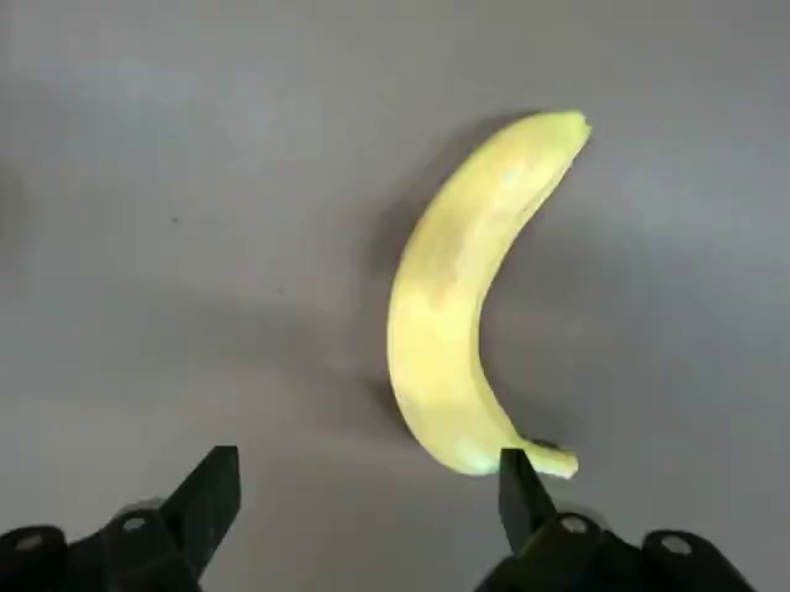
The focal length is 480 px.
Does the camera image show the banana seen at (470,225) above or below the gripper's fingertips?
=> Above.
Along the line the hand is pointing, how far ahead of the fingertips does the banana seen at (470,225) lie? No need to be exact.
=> 5 centimeters.
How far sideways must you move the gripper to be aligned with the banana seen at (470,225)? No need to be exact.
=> 4 centimeters right.
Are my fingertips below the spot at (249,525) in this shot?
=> No.
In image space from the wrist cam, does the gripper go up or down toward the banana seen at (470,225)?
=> Up.
